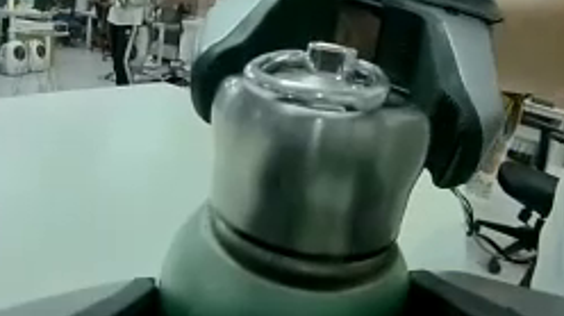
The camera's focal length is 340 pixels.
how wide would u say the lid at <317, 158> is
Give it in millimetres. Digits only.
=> 51
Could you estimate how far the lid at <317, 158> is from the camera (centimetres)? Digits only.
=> 7.2
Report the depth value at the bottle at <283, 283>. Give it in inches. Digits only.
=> 3.1
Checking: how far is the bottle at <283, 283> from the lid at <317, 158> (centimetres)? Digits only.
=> 3.3
